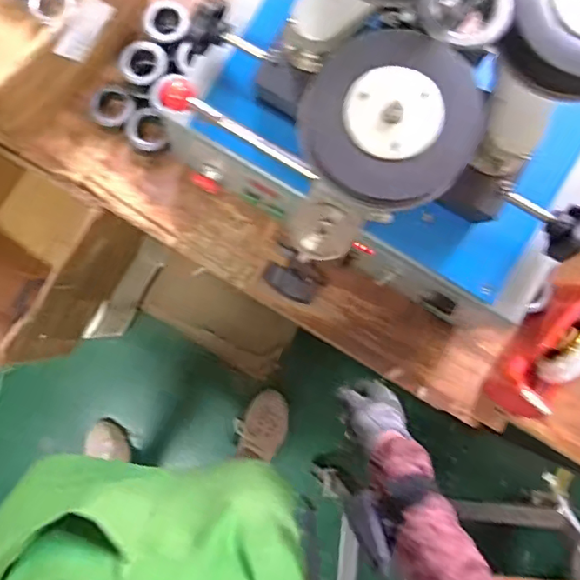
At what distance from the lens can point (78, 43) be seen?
2.201ft

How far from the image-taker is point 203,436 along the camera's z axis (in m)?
1.469

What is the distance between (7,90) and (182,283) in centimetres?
79.3

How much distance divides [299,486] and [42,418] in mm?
720

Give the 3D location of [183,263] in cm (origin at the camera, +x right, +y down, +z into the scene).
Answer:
(-28.4, -7.9, 137.6)

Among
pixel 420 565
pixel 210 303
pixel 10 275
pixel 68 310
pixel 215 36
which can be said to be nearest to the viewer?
pixel 420 565

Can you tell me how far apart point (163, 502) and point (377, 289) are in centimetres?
39.9

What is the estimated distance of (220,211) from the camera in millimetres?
779

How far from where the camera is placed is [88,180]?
2.563 ft

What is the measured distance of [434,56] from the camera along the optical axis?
15.91 inches

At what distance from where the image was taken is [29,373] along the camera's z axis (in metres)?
1.437

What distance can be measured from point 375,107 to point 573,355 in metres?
0.492

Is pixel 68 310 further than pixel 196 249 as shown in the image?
Yes

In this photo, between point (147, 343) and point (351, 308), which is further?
point (147, 343)

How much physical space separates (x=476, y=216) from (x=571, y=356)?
271 mm

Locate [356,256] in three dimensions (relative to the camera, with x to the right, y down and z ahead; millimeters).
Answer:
(87, -50, 714)

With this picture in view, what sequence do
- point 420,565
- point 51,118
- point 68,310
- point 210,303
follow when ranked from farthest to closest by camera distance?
point 210,303, point 68,310, point 51,118, point 420,565

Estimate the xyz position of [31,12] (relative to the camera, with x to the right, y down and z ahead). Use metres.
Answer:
(-0.406, -0.436, 0.758)

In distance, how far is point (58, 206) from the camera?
1.146 metres

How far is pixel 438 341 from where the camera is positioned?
0.794 metres

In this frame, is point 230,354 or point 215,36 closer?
point 215,36

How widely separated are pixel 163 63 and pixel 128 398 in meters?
1.008

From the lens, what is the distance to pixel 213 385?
146.7cm
